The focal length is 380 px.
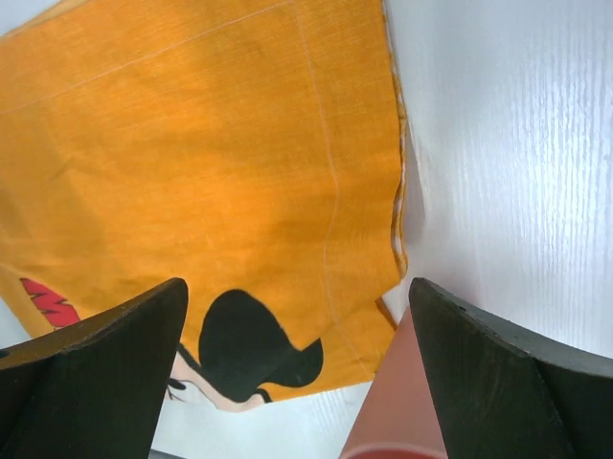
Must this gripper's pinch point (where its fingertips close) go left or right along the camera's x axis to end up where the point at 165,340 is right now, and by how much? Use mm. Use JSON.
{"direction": "left", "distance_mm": 43}

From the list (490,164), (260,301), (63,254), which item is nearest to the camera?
(490,164)

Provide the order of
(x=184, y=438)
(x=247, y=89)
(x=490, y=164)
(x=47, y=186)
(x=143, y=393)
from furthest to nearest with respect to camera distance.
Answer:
1. (x=184, y=438)
2. (x=47, y=186)
3. (x=247, y=89)
4. (x=490, y=164)
5. (x=143, y=393)

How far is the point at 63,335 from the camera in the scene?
0.089 m

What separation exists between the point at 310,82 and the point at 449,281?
0.160 m

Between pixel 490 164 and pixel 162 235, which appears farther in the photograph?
pixel 162 235

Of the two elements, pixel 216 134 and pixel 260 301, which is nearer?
pixel 216 134

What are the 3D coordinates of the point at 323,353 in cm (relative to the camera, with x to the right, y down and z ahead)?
(1.5, 10.7, 33.1)

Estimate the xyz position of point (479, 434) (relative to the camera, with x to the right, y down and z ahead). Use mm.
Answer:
(43, 50, 92)

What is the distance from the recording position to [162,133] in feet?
0.935

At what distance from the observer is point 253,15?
22.2 centimetres

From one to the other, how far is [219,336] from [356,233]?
0.624 ft

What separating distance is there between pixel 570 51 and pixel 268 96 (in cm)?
16.4

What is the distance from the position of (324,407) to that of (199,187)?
0.243 metres

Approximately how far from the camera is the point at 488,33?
0.614ft

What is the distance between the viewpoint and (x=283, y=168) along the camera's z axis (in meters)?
0.262

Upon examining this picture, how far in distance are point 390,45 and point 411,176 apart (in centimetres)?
7.6

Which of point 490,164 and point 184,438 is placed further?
point 184,438

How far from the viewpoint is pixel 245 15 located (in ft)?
0.735

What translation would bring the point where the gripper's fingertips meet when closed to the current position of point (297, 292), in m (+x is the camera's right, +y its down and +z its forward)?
(-0.004, 0.028, 0.158)

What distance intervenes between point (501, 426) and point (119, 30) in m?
0.310

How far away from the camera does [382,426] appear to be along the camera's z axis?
7.23 inches

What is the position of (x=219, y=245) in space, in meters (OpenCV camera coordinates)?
(-0.073, 0.011, 0.316)

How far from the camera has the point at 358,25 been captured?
20.5 cm

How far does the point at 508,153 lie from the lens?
0.208 meters

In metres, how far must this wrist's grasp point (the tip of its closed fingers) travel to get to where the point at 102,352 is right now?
0.077

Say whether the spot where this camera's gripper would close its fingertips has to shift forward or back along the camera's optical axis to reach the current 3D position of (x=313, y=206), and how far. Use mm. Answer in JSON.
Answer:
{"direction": "forward", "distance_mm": 116}
